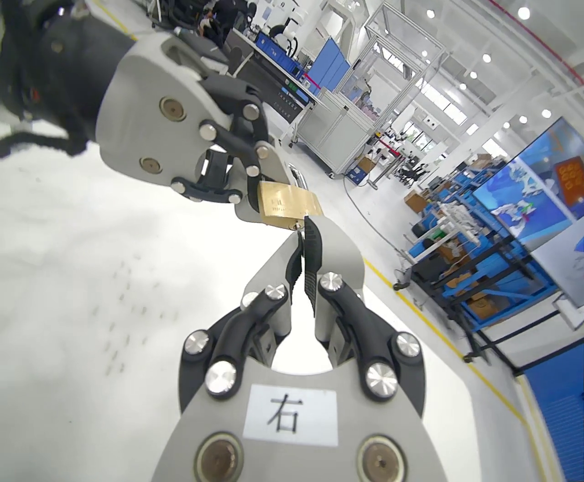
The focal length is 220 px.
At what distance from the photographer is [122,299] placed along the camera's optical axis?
200 mm

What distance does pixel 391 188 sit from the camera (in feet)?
20.472

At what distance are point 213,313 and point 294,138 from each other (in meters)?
3.424

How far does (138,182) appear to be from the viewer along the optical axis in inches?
12.04

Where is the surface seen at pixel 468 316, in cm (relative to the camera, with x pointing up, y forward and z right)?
(-109.3, 245.2, 208.3)

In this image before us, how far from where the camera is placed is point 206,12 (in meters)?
3.788

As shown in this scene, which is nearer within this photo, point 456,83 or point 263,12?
point 263,12

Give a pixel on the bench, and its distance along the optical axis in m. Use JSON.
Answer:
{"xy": [69, 238], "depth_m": 0.209}

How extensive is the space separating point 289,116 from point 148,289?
10.518ft

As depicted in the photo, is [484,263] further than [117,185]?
Yes

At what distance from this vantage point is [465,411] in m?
0.370

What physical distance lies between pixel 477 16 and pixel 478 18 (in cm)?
5.0

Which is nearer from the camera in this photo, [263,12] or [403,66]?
[403,66]

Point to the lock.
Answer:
(286, 204)

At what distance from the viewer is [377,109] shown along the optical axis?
3067 millimetres

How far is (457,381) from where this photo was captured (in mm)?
422

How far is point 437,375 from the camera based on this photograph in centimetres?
40.1

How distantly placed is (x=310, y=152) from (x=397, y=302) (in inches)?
106.56

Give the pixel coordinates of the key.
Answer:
[299, 227]

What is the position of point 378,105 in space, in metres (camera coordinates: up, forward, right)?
(1.714, 3.058, 1.206)
